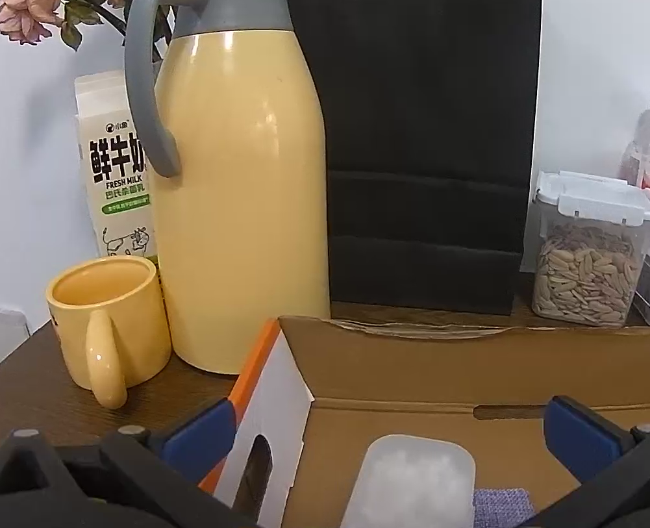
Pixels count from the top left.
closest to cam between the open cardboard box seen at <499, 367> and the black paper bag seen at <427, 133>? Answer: The open cardboard box.
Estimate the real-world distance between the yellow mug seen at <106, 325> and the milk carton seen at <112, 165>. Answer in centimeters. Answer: Around 17.9 centimeters.
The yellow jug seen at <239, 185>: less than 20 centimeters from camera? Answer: No.
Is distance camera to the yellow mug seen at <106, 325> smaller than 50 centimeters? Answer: Yes.
